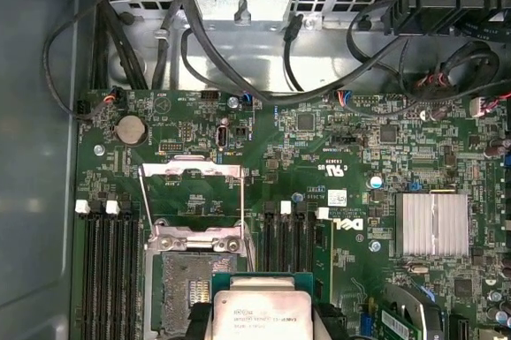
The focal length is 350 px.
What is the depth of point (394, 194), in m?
0.24
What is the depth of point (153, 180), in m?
0.25
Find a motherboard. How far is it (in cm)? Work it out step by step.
Pixel: (372, 205)
Edges: (75, 225), (505, 241)
Apparent span = √((505 - 75)² + (241 - 225)²) = 430 px
Real span ≈ 29.9 cm
Distance = focal length · real span / apparent span = 350 · 29.9 / 430 = 24.3 cm
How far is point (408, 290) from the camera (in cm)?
19.7
